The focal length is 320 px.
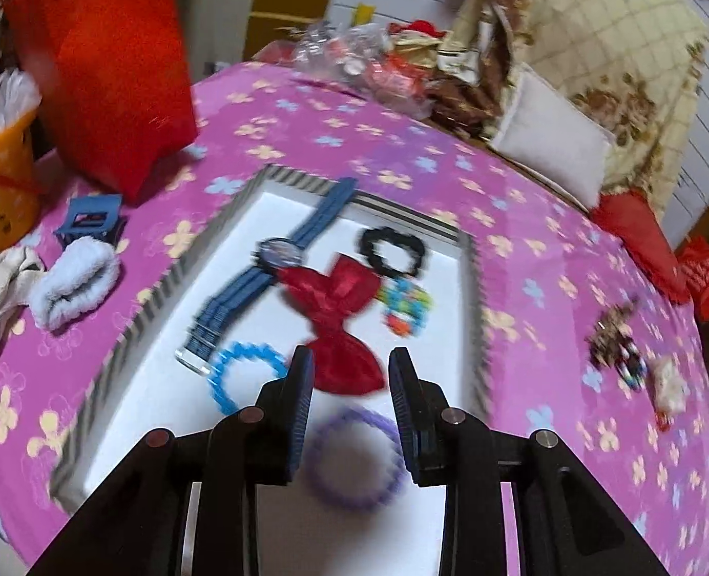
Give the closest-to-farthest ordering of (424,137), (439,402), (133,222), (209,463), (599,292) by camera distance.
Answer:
1. (209,463)
2. (439,402)
3. (133,222)
4. (599,292)
5. (424,137)

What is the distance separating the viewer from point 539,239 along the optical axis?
432mm

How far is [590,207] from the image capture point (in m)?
0.748

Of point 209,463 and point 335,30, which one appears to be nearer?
point 209,463

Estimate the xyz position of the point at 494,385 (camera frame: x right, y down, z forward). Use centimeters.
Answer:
(11.9, 8.3, 24.2)

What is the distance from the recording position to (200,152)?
1.125ft

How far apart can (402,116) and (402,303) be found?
0.556 m

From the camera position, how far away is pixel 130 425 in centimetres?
14.5

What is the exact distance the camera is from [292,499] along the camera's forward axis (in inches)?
5.98

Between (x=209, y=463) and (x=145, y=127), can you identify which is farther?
(x=145, y=127)

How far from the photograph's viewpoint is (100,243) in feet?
0.594

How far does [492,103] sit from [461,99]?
0.108 m

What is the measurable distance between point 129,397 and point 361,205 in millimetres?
264

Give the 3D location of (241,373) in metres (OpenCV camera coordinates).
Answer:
(-0.074, 0.057, 0.193)

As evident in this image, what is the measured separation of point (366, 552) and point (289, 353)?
0.143 m

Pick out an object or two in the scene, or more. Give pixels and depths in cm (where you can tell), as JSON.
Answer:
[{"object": "purple ring bracelet", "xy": [354, 460]}, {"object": "striped-edged tray", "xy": [152, 304], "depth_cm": 17.3}]

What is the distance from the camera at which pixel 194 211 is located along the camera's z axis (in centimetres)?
27.5

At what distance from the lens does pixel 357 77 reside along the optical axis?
725 millimetres
